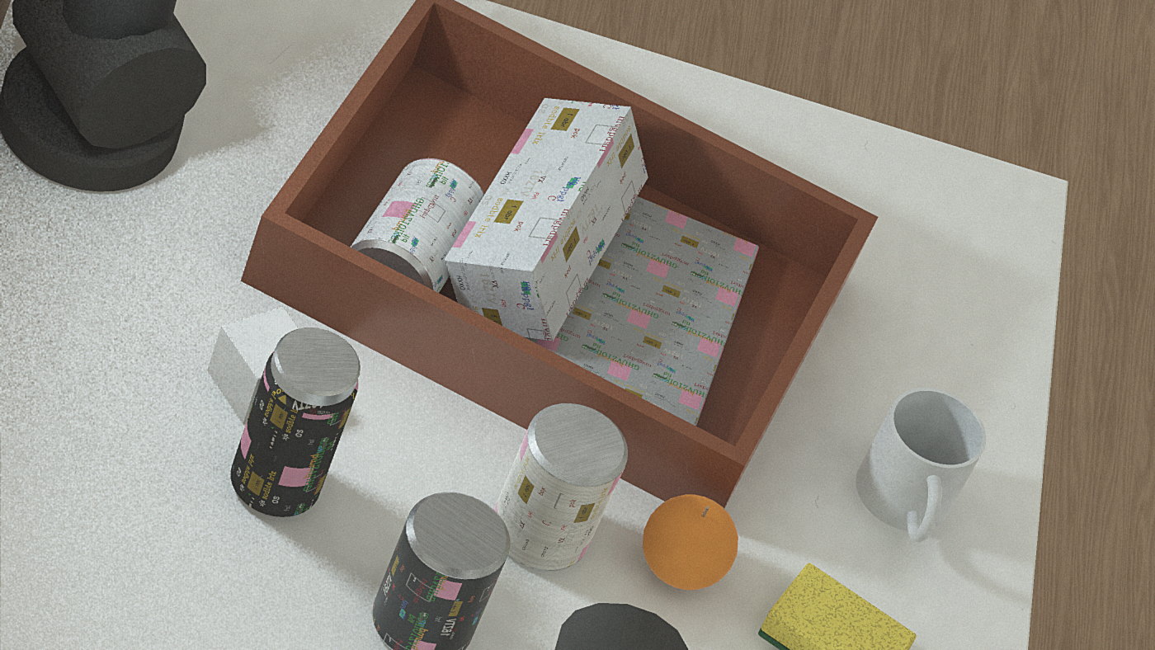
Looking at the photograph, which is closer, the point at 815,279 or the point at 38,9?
the point at 38,9

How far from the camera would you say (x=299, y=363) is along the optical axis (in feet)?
8.81

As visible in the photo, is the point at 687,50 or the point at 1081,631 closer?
the point at 1081,631

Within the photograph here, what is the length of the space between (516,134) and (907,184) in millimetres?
333

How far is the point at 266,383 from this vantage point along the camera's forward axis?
2.69 m

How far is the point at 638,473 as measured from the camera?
9.449 feet

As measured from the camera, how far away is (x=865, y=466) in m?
2.94

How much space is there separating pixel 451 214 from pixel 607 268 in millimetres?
147

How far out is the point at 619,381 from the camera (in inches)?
115.12

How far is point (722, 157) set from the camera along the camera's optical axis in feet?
9.98

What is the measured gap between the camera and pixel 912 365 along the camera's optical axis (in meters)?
3.05

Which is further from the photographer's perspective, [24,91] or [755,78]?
[755,78]

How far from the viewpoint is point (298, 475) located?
273.7 cm

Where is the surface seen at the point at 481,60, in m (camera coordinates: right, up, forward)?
(-0.076, 0.209, 3.075)

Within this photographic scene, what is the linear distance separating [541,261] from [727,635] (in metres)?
0.31

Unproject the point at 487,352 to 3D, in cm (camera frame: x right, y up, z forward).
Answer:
(-6.6, -2.0, 285.9)

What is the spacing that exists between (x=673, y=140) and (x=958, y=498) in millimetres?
360
